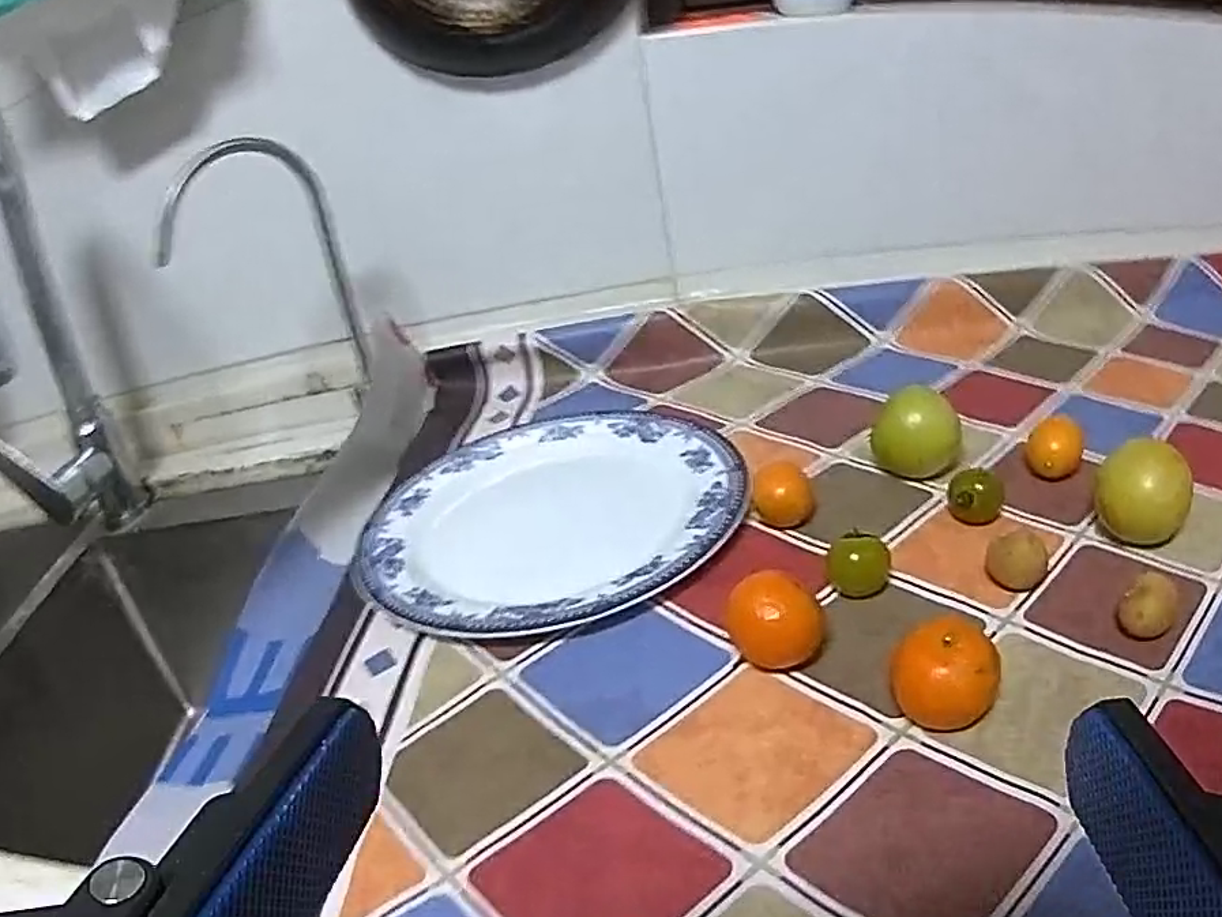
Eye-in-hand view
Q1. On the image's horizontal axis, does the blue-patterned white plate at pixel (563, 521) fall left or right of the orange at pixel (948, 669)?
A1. Left.

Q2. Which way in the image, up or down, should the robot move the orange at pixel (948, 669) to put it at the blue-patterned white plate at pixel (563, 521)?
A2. Up.

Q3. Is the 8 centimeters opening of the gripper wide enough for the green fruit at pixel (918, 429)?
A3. Yes.

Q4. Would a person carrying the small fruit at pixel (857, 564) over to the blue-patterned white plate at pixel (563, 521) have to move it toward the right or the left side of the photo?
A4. Left.

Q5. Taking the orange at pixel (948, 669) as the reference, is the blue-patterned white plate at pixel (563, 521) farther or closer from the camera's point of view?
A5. Farther.

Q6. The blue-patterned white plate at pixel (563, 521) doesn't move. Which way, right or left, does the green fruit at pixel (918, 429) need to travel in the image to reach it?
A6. Left.

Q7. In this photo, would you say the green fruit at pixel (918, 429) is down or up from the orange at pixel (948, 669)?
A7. Up.

